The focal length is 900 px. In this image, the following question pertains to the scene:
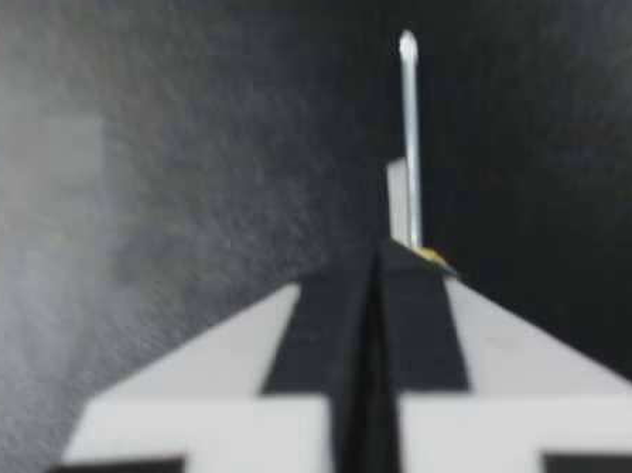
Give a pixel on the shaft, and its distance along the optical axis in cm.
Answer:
(409, 132), 29.1 cm

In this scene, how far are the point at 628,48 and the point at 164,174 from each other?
0.156 m

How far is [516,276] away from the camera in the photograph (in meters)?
0.282

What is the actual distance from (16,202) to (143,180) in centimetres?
4.3

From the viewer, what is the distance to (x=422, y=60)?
296 mm

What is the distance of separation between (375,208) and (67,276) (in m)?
0.102

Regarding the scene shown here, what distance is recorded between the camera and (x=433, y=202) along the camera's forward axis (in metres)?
0.288

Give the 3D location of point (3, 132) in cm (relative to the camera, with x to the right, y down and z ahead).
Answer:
(-10.3, -3.5, 30.6)

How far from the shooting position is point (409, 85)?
0.294m

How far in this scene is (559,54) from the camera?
0.292 metres

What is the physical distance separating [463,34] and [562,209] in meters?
0.066

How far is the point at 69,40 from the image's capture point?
0.308 metres

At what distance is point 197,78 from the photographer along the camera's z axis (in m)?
0.302

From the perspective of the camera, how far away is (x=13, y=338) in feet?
0.968

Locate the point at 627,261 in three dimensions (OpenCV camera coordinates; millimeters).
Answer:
(98, 8, 279)
